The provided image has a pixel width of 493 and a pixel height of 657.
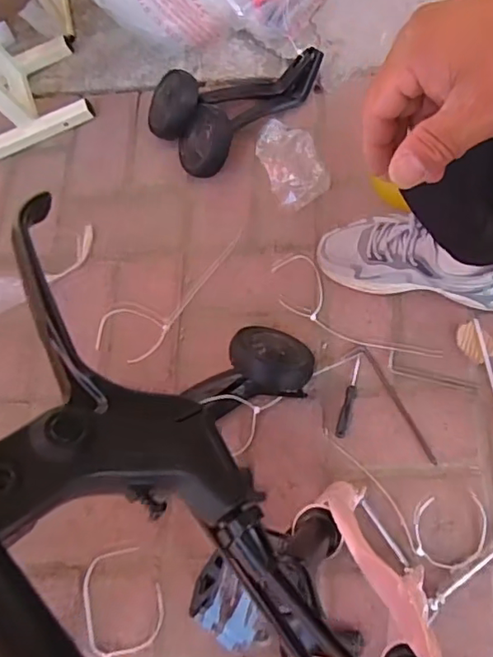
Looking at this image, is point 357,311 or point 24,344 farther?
point 24,344

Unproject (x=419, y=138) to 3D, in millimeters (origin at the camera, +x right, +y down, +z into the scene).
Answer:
(91, -101, 275)

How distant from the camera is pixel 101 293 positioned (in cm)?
83.3

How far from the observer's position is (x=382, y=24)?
2.933ft

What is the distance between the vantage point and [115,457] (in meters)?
0.165

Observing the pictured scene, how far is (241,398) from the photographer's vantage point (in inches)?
29.27

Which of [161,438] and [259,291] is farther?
[259,291]

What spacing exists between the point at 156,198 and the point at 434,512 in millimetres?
576

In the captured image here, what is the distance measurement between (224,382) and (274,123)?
40.6cm

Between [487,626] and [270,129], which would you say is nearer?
[487,626]

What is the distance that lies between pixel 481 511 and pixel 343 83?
2.128 ft

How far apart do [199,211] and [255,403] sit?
302mm

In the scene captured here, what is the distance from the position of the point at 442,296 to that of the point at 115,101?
0.618m

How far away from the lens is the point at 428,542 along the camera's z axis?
0.681m

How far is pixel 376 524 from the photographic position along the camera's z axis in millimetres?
695

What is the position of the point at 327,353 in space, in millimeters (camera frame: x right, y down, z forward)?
(112, 30, 757)

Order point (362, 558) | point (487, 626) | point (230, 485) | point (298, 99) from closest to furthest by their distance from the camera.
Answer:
point (230, 485), point (362, 558), point (487, 626), point (298, 99)

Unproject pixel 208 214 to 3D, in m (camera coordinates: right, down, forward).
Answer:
(-0.055, -0.175, 0.848)

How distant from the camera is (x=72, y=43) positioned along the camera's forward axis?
953 mm

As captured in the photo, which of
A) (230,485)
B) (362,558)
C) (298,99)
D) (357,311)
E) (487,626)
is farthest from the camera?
(298,99)

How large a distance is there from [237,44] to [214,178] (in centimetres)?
25.2

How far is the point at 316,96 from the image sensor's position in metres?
0.844

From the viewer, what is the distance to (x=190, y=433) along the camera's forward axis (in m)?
0.174
